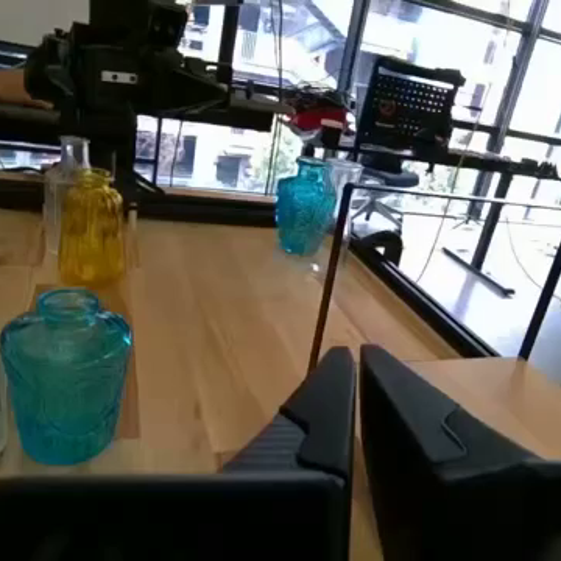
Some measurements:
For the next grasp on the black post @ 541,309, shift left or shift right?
right
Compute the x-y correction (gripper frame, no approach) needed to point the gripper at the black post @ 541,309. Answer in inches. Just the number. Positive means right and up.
[7.3, -4.6]
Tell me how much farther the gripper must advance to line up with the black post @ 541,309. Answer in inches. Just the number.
11.6
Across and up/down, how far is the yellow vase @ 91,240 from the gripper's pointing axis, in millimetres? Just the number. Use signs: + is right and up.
[-223, -81]
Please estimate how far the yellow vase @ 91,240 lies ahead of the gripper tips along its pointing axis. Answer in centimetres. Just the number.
38.0
